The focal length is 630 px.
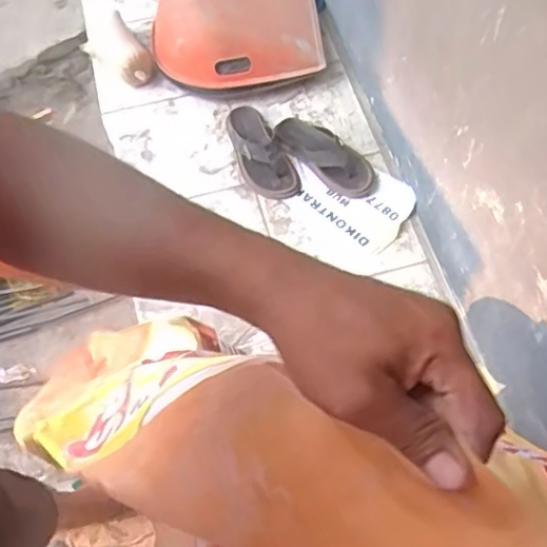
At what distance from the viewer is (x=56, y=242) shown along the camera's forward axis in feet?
1.15

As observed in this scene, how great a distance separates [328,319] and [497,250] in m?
0.78

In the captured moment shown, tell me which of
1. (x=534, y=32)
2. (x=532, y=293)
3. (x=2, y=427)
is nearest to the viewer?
(x=534, y=32)

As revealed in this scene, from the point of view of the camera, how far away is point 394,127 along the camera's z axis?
1372mm

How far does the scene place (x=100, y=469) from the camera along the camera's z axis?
52.2 centimetres

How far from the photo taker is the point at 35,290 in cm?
152.9

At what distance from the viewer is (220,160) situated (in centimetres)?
148.3

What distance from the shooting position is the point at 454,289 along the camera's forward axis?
1.21m

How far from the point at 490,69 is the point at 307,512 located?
2.478ft

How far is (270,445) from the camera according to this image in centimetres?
35.9

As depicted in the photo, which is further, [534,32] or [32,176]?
[534,32]

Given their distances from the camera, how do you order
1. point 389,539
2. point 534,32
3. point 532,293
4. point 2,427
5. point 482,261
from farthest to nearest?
1. point 2,427
2. point 482,261
3. point 532,293
4. point 534,32
5. point 389,539

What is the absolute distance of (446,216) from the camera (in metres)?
1.19

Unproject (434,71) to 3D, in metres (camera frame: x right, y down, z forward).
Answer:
(0.277, -0.346, 1.080)

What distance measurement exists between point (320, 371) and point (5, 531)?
1.868 feet

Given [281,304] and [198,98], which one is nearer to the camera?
[281,304]

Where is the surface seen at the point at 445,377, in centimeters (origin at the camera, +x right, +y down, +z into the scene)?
(8.0, 4.9, 28.8)

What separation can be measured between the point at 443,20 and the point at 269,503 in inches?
35.45

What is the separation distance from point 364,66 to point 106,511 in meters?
1.17

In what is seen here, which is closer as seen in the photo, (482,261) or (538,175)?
(538,175)

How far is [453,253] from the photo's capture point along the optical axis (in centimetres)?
118.5

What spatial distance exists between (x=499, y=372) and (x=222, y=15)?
1.03 m

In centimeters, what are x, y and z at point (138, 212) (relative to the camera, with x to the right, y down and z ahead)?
(-7.0, -3.2, 33.6)
